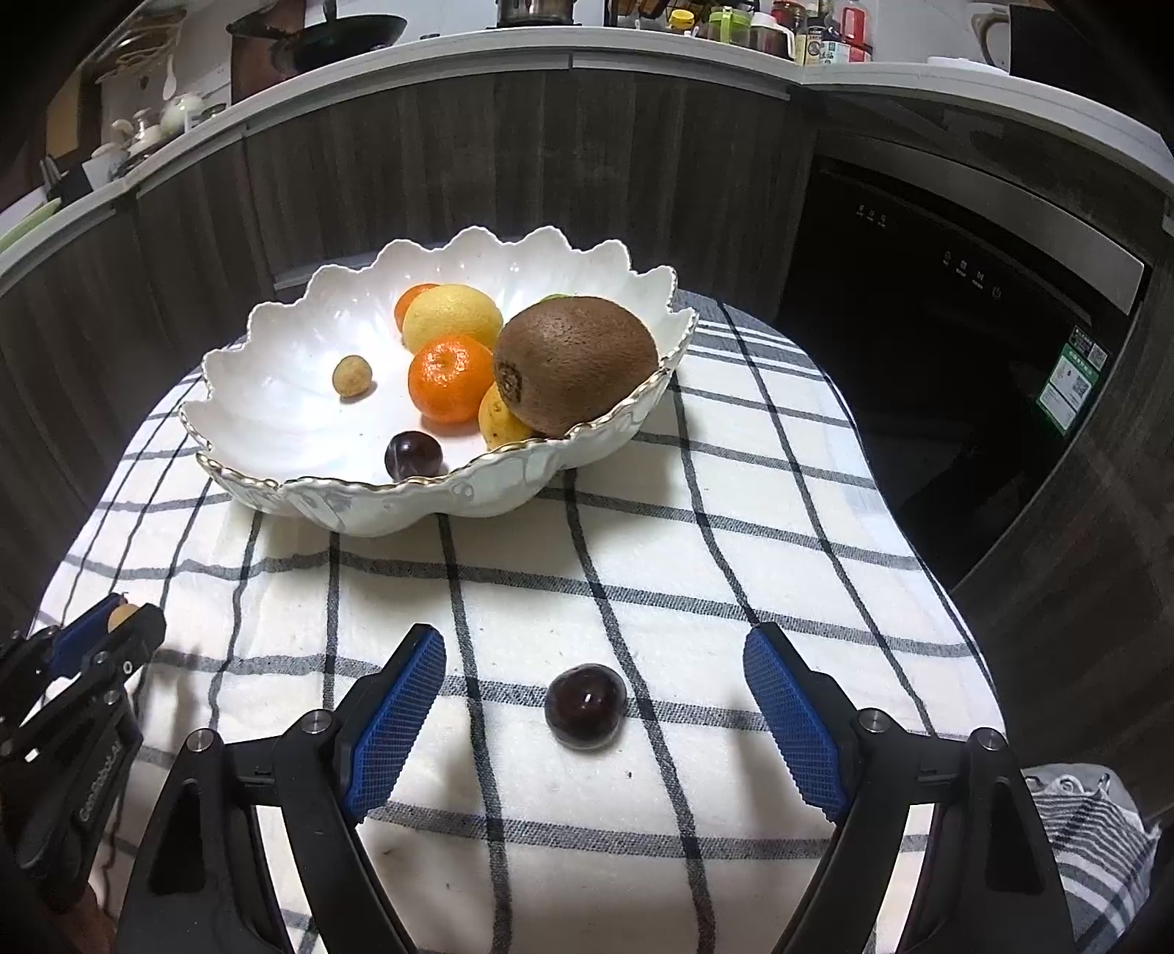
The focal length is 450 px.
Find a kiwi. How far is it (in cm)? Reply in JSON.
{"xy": [569, 359], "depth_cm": 15.0}
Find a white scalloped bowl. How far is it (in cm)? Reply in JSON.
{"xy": [275, 435], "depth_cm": 21.4}
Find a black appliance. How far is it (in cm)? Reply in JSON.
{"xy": [952, 299], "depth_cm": 32.9}
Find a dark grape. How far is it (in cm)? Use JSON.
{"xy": [585, 700], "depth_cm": 12.8}
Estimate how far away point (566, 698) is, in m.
0.13
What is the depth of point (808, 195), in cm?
56.4
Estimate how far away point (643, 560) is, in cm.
19.2
